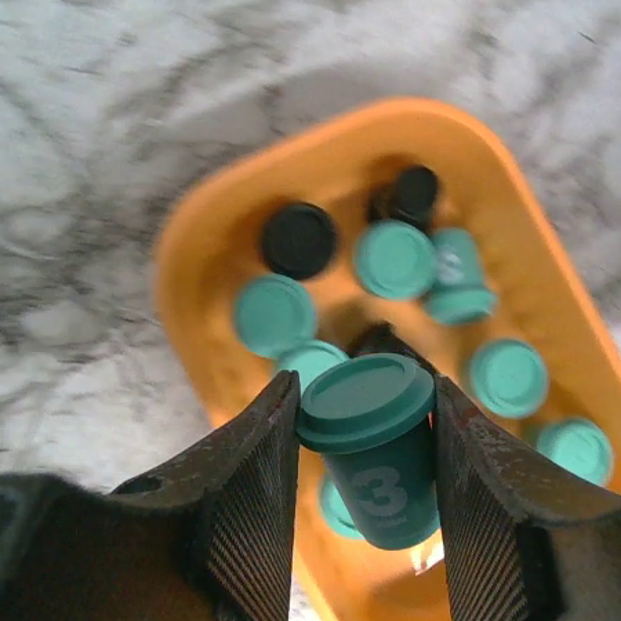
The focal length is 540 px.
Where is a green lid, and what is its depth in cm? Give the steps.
Position in the image: (273, 312)
Edge pixels: (238, 332), (308, 296)
Apparent size = √((308 - 238)² + (332 - 296)²) = 79 px
True size ≈ 3.4 cm
Depth = focal length × true size / apparent size = 540 × 3.4 / 79 = 23.2 cm
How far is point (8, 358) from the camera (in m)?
0.255
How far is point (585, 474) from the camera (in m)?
0.253
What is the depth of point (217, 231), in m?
0.241
